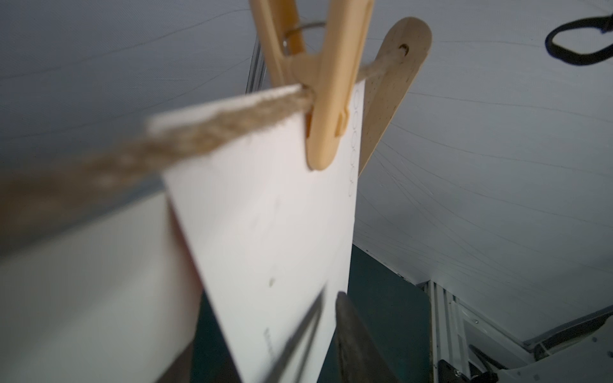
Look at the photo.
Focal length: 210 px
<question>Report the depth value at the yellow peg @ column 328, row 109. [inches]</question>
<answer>2.3 in</answer>
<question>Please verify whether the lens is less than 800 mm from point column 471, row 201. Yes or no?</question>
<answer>Yes</answer>
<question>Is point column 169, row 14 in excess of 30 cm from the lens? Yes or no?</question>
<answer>Yes</answer>
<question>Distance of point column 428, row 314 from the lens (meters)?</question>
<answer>0.550 m</answer>
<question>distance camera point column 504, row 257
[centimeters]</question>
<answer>52.5 cm</answer>
